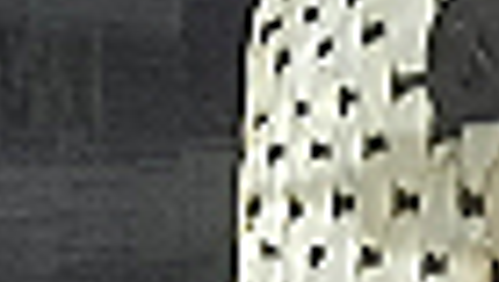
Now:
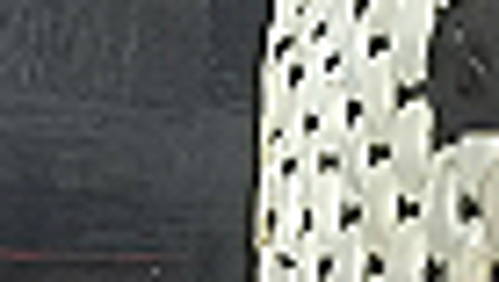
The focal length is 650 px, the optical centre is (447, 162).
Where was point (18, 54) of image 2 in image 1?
out of view
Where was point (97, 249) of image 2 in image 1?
out of view
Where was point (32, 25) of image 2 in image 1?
out of view
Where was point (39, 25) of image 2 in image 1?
out of view
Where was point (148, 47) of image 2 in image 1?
[117, 91]
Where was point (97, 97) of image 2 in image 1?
[65, 161]
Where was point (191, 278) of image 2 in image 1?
out of view
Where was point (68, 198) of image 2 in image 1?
out of view
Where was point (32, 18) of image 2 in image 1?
out of view
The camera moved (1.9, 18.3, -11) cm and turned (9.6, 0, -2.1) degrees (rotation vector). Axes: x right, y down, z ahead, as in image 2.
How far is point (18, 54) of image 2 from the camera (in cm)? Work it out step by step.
Same point in image 1: out of view, so can't triangulate
Depth ≈ 76.0 cm
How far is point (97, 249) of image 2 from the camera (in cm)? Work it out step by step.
Same point in image 1: out of view, so can't triangulate
Depth ≈ 78.4 cm
